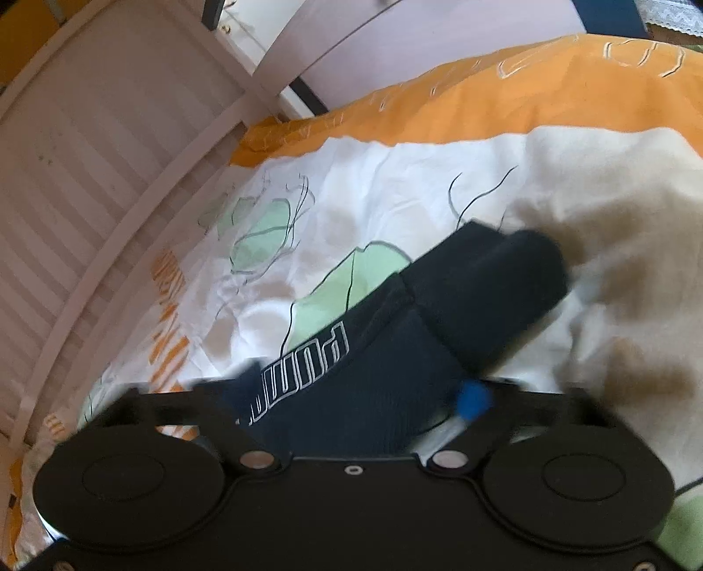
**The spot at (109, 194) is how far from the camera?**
82.7 cm.

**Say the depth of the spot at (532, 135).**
14.9 cm.

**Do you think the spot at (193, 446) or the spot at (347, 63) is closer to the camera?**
The spot at (193, 446).

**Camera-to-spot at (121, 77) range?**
71.5 cm.

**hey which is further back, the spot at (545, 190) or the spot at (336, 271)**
The spot at (336, 271).

